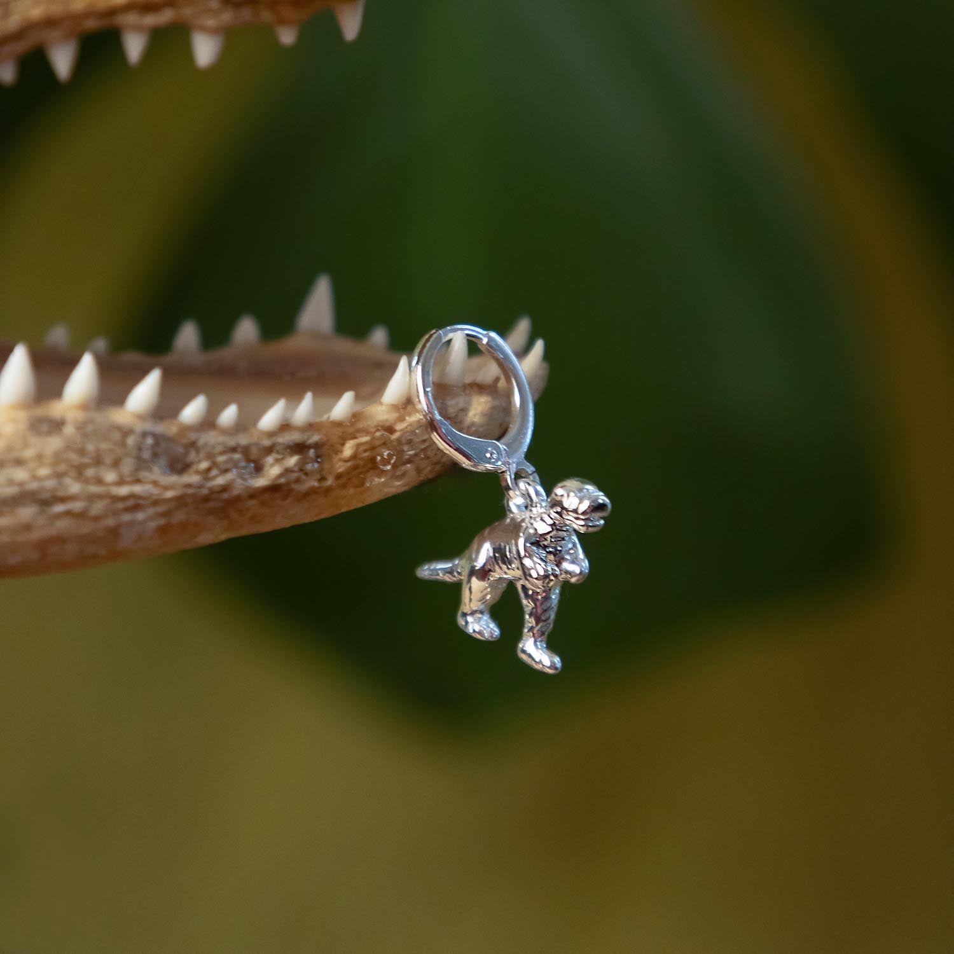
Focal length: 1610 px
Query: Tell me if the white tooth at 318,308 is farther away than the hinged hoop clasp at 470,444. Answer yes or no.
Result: yes
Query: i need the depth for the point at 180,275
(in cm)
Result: 20.9 cm
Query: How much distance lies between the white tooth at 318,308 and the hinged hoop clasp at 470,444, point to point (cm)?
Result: 3.7 cm
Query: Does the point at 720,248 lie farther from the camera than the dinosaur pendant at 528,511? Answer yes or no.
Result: yes
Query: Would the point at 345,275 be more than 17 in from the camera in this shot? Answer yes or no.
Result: no
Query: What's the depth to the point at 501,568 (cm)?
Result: 12.3 cm
